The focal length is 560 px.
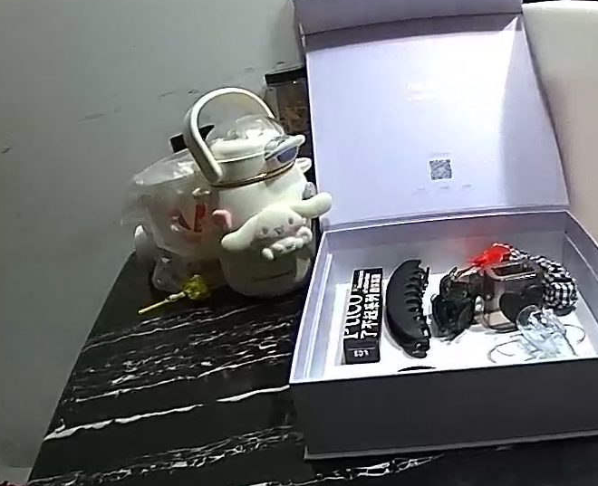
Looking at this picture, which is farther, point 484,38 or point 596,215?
point 484,38

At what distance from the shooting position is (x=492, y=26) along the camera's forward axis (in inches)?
20.35

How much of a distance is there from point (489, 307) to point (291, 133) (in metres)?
0.375

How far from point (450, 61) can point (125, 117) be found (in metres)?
0.420

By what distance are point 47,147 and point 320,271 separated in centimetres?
48.2

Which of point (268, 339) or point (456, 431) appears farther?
point (268, 339)

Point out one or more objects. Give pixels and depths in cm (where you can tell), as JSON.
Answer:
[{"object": "black printed tube", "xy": [362, 315], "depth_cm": 41.8}, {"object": "clear clip", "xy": [544, 333]}, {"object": "white plush kettle", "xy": [249, 211], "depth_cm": 47.4}, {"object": "brown clip", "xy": [498, 292], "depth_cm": 38.6}, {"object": "checkered scrunchie", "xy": [557, 288], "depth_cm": 39.4}, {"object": "open lilac gift box", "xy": [476, 410], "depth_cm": 28.9}]

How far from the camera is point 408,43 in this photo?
1.740 ft

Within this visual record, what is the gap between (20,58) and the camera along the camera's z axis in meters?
0.670

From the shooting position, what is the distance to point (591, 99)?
16.31 inches

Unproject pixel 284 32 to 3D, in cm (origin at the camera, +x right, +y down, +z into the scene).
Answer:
(-2.2, -27.6, 68.4)

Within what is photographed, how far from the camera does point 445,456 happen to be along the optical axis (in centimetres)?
29.8

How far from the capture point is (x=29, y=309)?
31.43 inches

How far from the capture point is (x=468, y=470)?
0.284 metres

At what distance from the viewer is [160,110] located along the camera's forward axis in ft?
2.340

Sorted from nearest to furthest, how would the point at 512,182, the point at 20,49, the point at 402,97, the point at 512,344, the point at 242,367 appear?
the point at 512,344 → the point at 242,367 → the point at 512,182 → the point at 402,97 → the point at 20,49

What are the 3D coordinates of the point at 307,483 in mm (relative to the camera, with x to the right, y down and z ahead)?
(4, 139, 301)

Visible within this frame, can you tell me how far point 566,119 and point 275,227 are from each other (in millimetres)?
273
